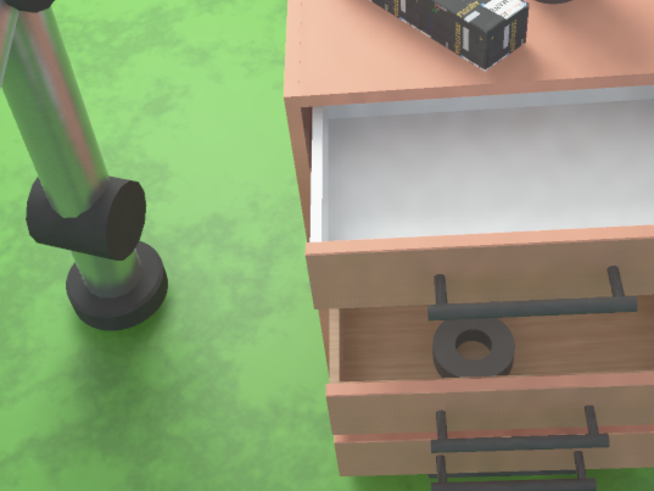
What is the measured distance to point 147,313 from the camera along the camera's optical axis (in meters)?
1.152

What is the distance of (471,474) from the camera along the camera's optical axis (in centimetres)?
95.4

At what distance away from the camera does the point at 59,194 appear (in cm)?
100.6

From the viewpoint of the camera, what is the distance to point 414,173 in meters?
0.808

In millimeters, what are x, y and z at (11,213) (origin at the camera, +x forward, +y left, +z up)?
(1285, 411, 41)

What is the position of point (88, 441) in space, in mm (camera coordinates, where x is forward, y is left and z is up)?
(1067, 257, -211)

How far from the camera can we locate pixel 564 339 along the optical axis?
0.889 m

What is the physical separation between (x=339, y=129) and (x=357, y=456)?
0.288 m

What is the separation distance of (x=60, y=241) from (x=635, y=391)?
0.600m

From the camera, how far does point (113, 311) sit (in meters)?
1.129

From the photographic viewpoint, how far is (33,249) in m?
1.244

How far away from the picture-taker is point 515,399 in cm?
80.0

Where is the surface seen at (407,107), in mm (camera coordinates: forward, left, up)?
(845, -68, 117)

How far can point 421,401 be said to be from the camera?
0.804 m
